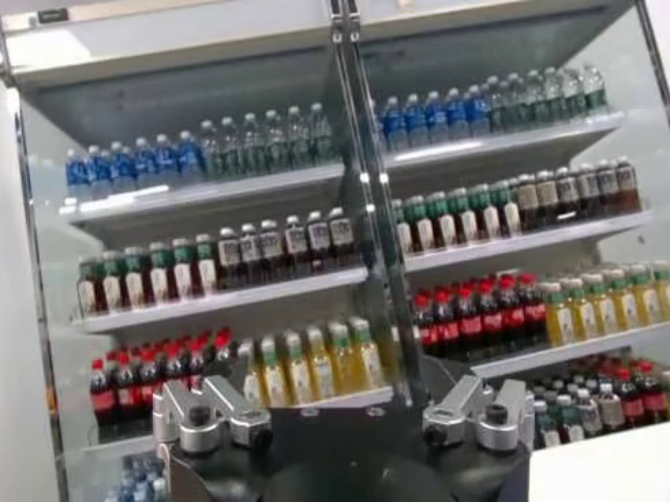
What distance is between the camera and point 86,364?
1271 millimetres

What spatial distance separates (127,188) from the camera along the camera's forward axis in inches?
53.82

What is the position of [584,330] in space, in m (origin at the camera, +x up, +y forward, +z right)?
(-0.247, 1.434, 0.771)

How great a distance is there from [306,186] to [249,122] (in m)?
0.272

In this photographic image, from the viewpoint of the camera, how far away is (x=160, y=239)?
1586mm

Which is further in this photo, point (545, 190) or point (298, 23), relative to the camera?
point (545, 190)

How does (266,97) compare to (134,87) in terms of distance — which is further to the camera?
(266,97)

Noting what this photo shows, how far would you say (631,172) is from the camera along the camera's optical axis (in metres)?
1.547

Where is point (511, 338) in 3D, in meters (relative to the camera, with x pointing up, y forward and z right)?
(-0.272, 1.421, 0.541)

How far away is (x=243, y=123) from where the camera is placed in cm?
143.4

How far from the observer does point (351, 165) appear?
1.340 meters

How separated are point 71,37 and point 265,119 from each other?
1.931ft

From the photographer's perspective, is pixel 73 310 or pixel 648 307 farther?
pixel 648 307

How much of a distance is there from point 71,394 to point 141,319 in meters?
0.269

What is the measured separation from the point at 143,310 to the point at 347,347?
1.999 ft

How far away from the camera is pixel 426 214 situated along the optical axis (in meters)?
1.452

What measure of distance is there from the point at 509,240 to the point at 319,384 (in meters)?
0.735

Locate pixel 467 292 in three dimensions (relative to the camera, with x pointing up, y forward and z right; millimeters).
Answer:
(-129, 1414, 405)

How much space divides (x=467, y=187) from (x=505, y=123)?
0.907 ft

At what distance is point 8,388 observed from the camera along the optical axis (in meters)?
1.736

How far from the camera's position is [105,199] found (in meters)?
1.344
